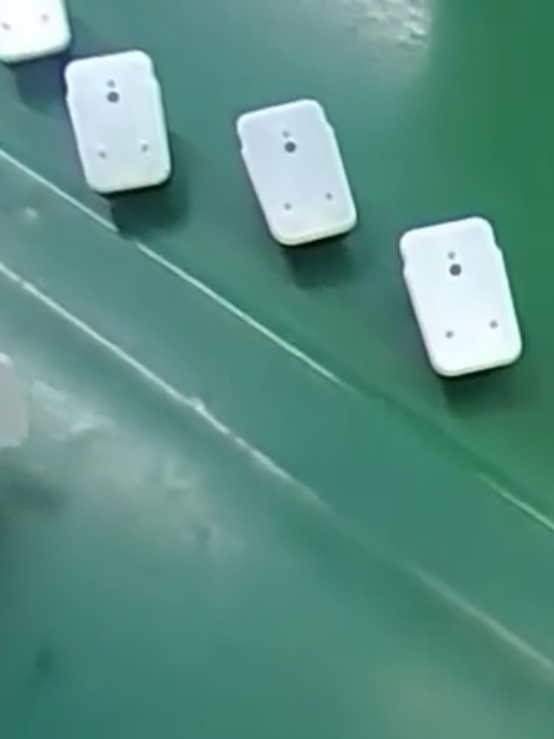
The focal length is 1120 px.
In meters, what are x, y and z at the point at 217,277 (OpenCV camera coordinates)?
(-0.029, -0.044, 0.569)

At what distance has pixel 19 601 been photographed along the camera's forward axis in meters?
0.491

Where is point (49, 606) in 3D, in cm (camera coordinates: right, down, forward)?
(-10.0, 10.4, 49.1)

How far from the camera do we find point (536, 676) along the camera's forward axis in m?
0.442

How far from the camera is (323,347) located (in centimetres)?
53.8

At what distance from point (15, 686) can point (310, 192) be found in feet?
0.859

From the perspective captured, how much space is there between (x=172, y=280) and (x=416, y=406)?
13.4cm

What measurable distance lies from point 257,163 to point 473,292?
0.121 m

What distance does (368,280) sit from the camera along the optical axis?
57.7 cm

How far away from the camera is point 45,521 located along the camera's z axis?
497 mm

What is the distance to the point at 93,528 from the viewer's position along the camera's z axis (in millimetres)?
496

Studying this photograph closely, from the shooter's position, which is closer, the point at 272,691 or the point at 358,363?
the point at 272,691

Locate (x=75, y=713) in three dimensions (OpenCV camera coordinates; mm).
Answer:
(-88, 149, 480)

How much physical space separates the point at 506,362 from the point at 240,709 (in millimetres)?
195

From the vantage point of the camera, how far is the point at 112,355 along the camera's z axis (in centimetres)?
53.8

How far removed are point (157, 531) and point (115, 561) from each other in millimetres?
23

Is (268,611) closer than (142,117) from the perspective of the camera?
Yes

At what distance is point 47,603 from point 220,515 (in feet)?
0.279

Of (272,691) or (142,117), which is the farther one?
(142,117)

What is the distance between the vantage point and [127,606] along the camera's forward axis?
48.9 cm

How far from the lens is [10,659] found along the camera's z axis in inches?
19.09
